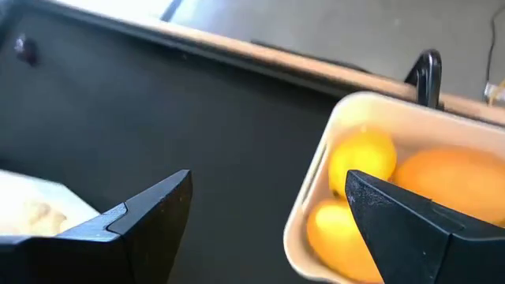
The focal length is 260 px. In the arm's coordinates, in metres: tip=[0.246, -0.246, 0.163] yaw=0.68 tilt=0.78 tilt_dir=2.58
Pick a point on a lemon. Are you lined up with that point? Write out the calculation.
Lemon: pixel (364, 153)
Where the gripper would land, going straight down: (305, 211)
Gap right in the picture ≈ 0.049 m
Gap up in the picture ≈ 0.044 m
Picture right, in the arm's axes = (cos(yaw), sin(yaw)) = (cos(0.68), sin(0.68)) = (0.778, 0.629)
Picture up, in the arm's axes = (-sin(yaw), cos(yaw)) = (-0.629, 0.778)
Move = gap right · picture right + gap up · picture up = 0.049 · (0.778, 0.629) + 0.044 · (-0.629, 0.778) = (0.010, 0.065) m
New position = tip + move = (0.246, -0.246) + (0.010, 0.065) = (0.256, -0.181) m
Length of the move = √(0.010² + 0.065²) = 0.066 m
Lined up (within 0.02 m)? 0.066 ≥ 0.02, so no
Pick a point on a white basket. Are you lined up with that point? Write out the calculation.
White basket: pixel (421, 127)
Where the gripper would land, going straight down: (305, 211)
Gap right in the picture ≈ 0.094 m
Gap up in the picture ≈ 0.063 m
Picture right, in the arm's axes = (cos(yaw), sin(yaw)) = (cos(0.68), sin(0.68)) = (0.778, 0.629)
Picture up, in the arm's axes = (-sin(yaw), cos(yaw)) = (-0.629, 0.778)
Move = gap right · picture right + gap up · picture up = 0.094 · (0.778, 0.629) + 0.063 · (-0.629, 0.778) = (0.034, 0.108) m
New position = tip + move = (0.246, -0.246) + (0.034, 0.108) = (0.280, -0.138) m
Length of the move = √(0.034² + 0.108²) = 0.113 m
Lined up (within 0.02 m)? 0.113 ≥ 0.02, so no
